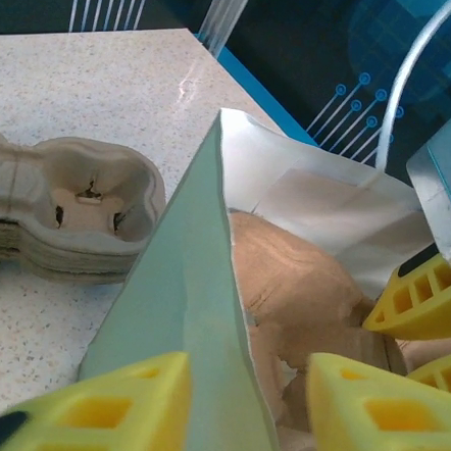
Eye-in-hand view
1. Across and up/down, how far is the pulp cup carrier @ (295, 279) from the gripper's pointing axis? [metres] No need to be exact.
0.02 m right, then 0.03 m down
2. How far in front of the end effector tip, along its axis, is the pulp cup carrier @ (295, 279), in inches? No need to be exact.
~3 in
